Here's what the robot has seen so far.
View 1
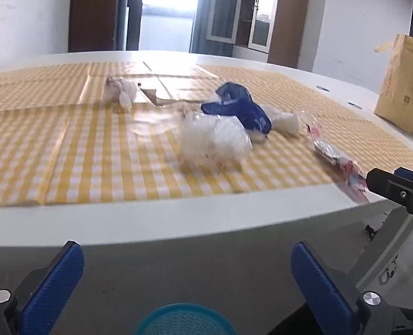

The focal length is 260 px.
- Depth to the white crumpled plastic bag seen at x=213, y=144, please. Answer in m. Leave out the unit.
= 0.268
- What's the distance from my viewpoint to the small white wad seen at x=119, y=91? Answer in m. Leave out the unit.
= 0.410
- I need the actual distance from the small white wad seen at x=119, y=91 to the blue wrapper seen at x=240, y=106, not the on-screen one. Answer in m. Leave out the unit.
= 0.207
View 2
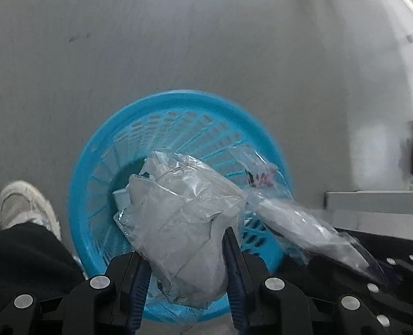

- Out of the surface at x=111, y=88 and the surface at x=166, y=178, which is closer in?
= surface at x=166, y=178
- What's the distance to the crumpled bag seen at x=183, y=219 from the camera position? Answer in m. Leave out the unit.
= 0.101
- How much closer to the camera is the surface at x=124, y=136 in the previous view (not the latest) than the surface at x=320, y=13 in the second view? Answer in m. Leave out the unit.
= 0.438
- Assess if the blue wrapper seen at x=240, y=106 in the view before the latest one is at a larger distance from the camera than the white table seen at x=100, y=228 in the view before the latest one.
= yes
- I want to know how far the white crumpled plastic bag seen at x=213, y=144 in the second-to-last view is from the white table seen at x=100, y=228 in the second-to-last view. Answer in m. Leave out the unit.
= 0.141
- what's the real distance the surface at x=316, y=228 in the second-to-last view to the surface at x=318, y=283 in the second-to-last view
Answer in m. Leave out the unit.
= 0.184
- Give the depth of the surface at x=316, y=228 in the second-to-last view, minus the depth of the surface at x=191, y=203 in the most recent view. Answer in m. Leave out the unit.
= 0.149
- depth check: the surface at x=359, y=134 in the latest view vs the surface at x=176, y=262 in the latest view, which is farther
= surface at x=359, y=134 in the latest view
